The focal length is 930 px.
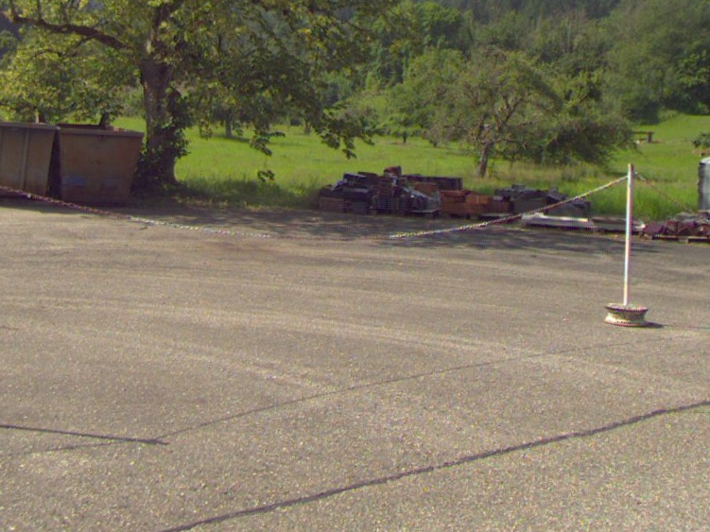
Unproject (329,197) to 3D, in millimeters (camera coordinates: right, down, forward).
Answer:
(-512, -1291, 18246)

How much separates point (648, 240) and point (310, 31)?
23.6 ft

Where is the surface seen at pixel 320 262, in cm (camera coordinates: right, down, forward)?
(-43, -4, 1095)

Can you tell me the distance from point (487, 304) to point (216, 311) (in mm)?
2666

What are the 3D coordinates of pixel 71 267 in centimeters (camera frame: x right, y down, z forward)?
(-283, 4, 908)

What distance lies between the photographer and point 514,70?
47457 mm

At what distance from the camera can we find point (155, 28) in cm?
1619

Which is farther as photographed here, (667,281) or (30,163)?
(30,163)

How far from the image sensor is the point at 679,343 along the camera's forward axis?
25.7 ft

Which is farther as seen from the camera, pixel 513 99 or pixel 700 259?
pixel 513 99

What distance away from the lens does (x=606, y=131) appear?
75502mm

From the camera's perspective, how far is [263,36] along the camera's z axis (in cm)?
1772

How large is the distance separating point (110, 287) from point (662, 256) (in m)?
8.05

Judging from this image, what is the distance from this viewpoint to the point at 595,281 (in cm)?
1081

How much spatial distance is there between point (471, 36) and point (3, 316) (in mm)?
44390

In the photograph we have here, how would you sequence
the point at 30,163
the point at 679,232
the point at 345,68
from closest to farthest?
the point at 30,163, the point at 679,232, the point at 345,68

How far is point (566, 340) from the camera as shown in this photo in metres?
7.72

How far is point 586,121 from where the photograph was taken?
75330 millimetres

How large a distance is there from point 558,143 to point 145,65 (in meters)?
60.5

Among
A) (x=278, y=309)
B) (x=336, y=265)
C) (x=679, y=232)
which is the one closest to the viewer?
(x=278, y=309)

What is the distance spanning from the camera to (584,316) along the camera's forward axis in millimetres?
8751

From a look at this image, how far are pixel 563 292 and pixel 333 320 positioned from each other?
3.22 m

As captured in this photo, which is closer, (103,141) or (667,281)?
(667,281)
